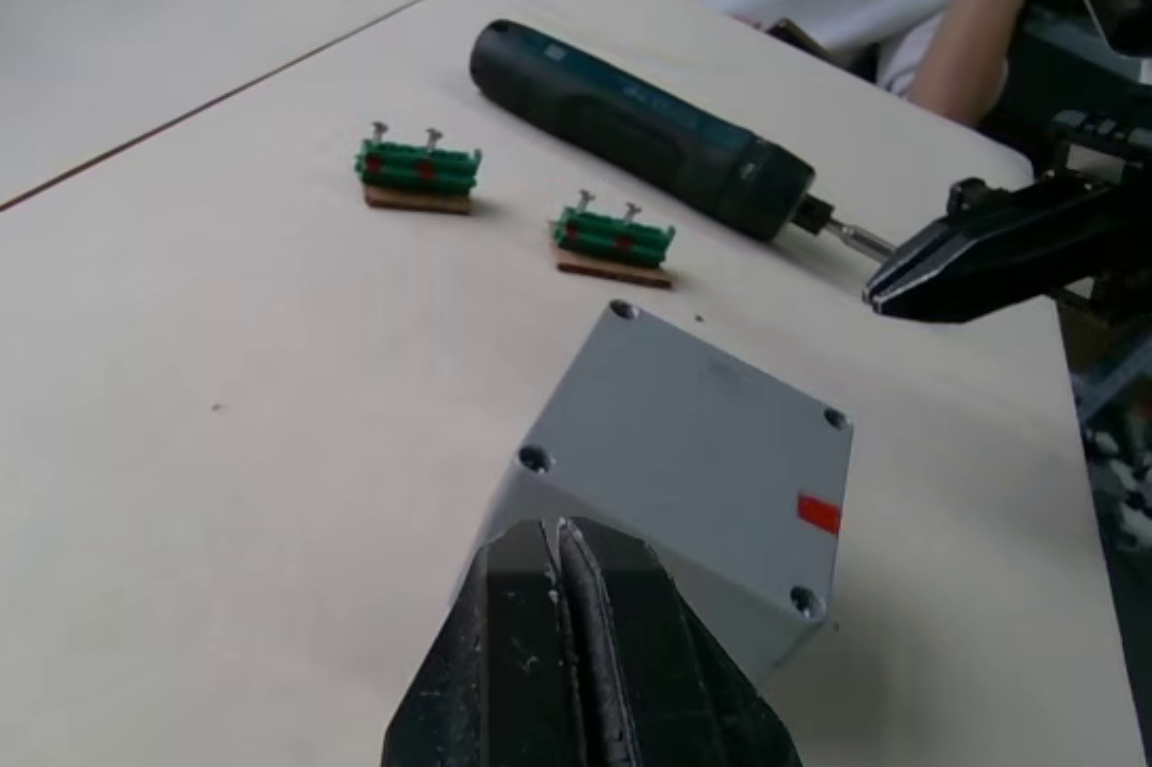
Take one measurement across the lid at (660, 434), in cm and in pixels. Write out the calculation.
Actual size ≈ 7.0 cm
Edge pixels: (562, 383), (838, 527)
Apparent size = √((838 − 562)² + (527 − 383)²) = 311 px
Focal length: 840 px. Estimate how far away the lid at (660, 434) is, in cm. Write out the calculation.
Distance = focal length × actual size ÷ apparent size = 840 × 7.0 ÷ 311 = 18.9 cm
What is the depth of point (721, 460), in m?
0.19
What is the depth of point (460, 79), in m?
0.41
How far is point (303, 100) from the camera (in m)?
0.35
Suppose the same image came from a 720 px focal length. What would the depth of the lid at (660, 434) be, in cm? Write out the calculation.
Distance = focal length × actual size ÷ apparent size = 720 × 7.0 ÷ 311 = 16.2 cm
